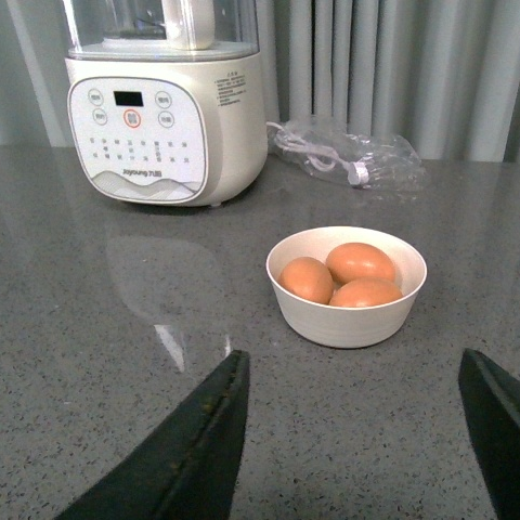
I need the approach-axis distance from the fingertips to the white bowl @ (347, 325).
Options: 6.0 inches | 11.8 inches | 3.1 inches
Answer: 6.0 inches
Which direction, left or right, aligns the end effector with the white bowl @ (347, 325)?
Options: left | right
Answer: right
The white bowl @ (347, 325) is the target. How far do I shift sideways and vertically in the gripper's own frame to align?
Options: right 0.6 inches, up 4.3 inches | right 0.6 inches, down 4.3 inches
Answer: right 0.6 inches, down 4.3 inches
